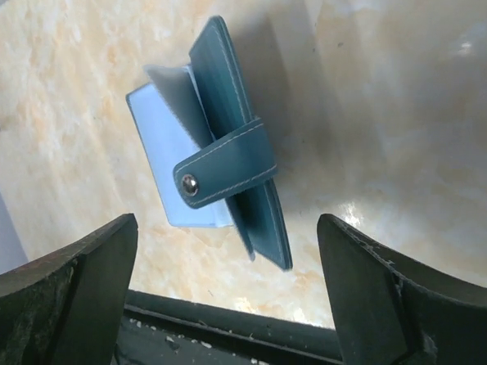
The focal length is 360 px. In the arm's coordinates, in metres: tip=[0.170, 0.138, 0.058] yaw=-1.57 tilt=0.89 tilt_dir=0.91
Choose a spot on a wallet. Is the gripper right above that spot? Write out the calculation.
Wallet: pixel (201, 129)
Going straight down, the gripper lands at: (243, 211)
Offset right in the image ~ -0.022 m
Offset up in the image ~ 0.034 m
Image right, in the arm's axes = (cos(yaw), sin(yaw)) = (cos(-1.57), sin(-1.57)) = (0.001, -1.000)
Image up, in the arm's axes = (-sin(yaw), cos(yaw)) = (1.000, 0.001)
Move = offset right * image right + offset up * image up = -0.022 * (0.001, -1.000) + 0.034 * (1.000, 0.001) = (0.034, 0.022) m
Target = tip + move = (0.170, 0.138) + (0.034, 0.022) = (0.204, 0.160) m
Distance to move = sqrt(0.034**2 + 0.022**2) = 0.040 m
Lined up (within 0.02 m)? 0.040 >= 0.02, so no
